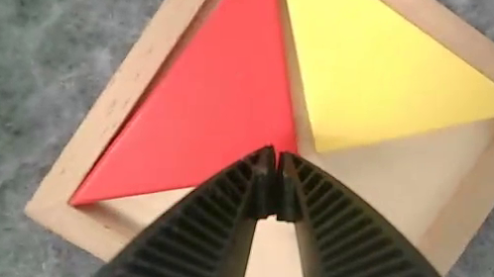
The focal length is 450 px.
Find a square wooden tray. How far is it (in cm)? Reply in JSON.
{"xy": [132, 74], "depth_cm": 13.2}
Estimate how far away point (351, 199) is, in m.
0.10
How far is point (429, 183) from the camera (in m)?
0.15
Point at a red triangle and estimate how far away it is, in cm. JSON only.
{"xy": [216, 101], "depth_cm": 13.2}
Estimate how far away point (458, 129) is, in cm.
14.6
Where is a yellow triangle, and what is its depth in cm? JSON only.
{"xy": [366, 64], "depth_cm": 13.6}
